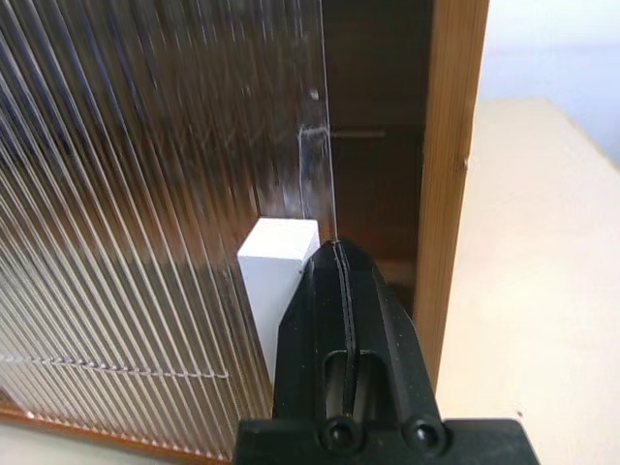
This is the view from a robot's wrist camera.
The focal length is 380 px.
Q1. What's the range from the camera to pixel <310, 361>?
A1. I'd say 7 centimeters.

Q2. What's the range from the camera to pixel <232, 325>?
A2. I'd say 14 centimeters.

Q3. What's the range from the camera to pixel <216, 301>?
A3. I'd say 13 centimeters.

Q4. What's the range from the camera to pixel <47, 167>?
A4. I'd say 11 centimeters.

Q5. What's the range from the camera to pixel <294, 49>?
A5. I'd say 8 centimeters.

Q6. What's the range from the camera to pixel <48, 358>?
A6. I'd say 17 centimeters.

